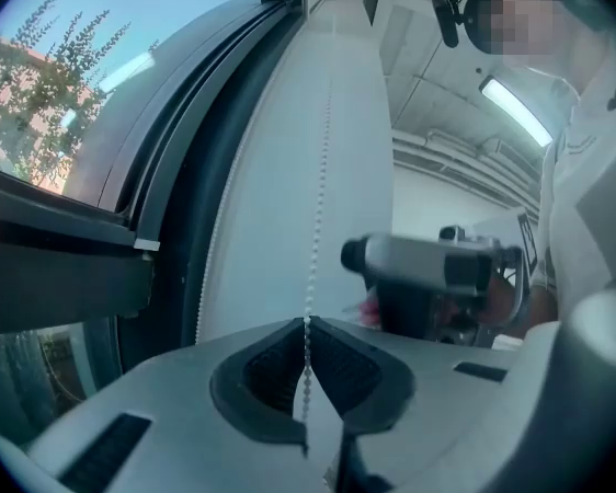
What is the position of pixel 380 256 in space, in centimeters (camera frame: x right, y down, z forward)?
(4.1, 0.6, 8.9)

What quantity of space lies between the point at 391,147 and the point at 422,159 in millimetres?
2081

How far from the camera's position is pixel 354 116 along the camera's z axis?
0.699 ft

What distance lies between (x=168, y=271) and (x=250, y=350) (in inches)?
6.41

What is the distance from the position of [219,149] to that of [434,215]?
7.604 ft

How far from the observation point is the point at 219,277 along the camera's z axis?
190 mm

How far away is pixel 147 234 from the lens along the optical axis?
0.412 feet

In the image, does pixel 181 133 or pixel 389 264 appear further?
pixel 181 133

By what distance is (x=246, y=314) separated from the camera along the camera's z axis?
0.612ft

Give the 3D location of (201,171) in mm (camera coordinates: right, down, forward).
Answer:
(-131, -92, 170)

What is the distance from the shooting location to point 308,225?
19.6 cm

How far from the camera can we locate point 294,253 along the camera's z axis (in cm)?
19.3

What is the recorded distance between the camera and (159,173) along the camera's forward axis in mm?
125

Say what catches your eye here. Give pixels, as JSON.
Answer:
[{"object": "bead chain", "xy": [319, 202]}]

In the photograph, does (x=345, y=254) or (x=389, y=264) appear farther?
(x=345, y=254)

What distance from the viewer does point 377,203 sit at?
0.196 meters

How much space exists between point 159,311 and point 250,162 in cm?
22.7
